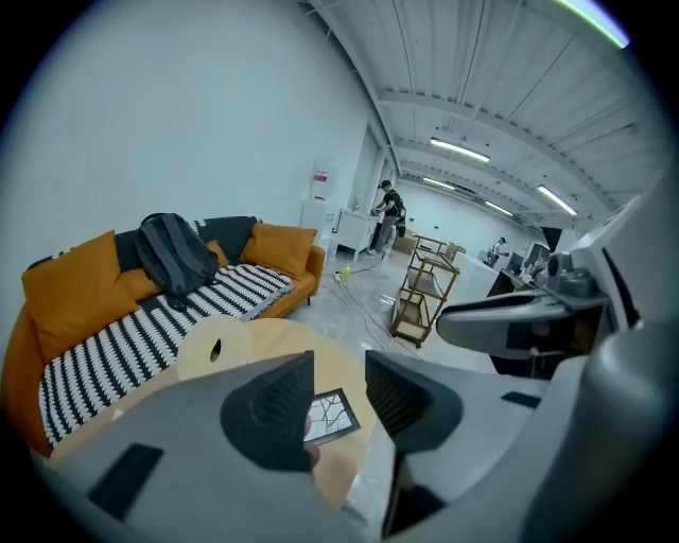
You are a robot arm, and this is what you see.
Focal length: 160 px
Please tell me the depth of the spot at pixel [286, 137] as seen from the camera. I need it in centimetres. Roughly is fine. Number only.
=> 111
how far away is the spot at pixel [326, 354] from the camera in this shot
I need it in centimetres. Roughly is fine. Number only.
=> 46
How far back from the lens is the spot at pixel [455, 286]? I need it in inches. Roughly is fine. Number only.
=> 115
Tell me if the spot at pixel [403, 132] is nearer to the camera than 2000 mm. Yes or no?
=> no
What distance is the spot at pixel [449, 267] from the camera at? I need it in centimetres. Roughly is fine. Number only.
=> 97
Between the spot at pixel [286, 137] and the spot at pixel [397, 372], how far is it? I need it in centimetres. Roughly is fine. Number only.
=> 167
